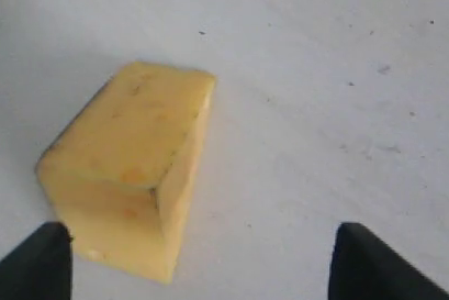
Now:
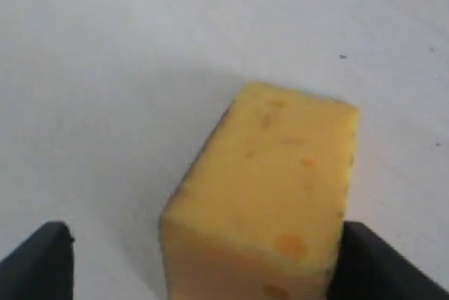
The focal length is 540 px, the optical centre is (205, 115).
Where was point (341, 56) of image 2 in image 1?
[201, 32]
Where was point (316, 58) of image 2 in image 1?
[182, 36]
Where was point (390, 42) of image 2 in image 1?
[239, 21]
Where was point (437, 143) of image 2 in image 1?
[268, 100]
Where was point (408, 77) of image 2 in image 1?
[251, 49]
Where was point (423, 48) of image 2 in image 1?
[264, 26]
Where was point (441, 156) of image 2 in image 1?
[270, 110]
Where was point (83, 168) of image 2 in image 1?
out of view
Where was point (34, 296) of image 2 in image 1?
on the gripper
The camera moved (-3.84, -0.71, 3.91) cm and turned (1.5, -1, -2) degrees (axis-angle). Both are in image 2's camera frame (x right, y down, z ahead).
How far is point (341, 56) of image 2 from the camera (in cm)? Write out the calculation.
In image 1: (201, 32)
Lens distortion: small
Without the rotation = (201, 32) rotated by (-1.5, 1, 2) degrees = (213, 46)
Parallax in x = 213 - 341 = -128 px
Pixels from centre = 213 - 205 = 8 px
Depth = (focal length * move right - pixels from centre * move ahead) / parallax = (540 * (-3.84) - 8 * 3.91) / (-128) = (-2073.6 - 31.28) / (-128) = -2104.88 / (-128) = 16.4 cm
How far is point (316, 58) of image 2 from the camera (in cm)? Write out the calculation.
In image 1: (182, 36)
Lens distortion: small
Without the rotation = (182, 36) rotated by (-1.5, 1, 2) degrees = (194, 50)
Parallax in x = 194 - 316 = -122 px
Pixels from centre = 194 - 205 = -11 px
Depth = (focal length * move right - pixels from centre * move ahead) / parallax = (540 * (-3.84) - (-11) * 3.91) / (-122) = (-2073.6 - (-43.01)) / (-122) = -2030.59 / (-122) = 16.6 cm
